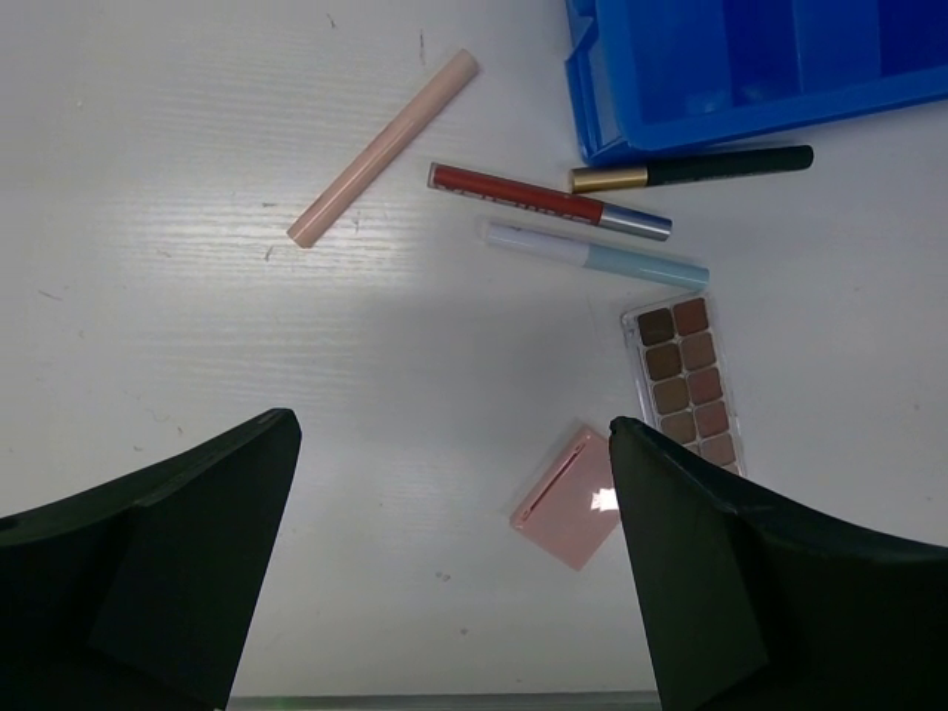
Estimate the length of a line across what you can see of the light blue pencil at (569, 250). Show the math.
Physical size ≈ 12.7 cm
Opposite edges: (485, 233), (708, 280)
Apparent size = √((708 − 485)² + (280 − 233)²) = 228 px
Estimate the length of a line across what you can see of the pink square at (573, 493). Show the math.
Physical size ≈ 5.5 cm
Opposite edges: (545, 472), (616, 526)
Apparent size = √((616 − 545)² + (526 − 472)²) = 89 px
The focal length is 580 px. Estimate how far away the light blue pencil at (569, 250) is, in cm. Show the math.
Depth = focal length × physical size ÷ apparent size = 580 × 12.7 ÷ 228 = 32.3 cm
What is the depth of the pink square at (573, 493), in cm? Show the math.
Depth = focal length × physical size ÷ apparent size = 580 × 5.5 ÷ 89 = 35.8 cm
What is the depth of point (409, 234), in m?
0.310
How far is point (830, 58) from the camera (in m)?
0.306
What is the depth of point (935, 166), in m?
0.323
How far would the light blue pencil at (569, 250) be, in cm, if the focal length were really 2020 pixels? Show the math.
Depth = focal length × physical size ÷ apparent size = 2020 × 12.7 ÷ 228 = 112.5 cm
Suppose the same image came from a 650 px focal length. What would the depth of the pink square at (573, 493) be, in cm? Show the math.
Depth = focal length × physical size ÷ apparent size = 650 × 5.5 ÷ 89 = 40.2 cm
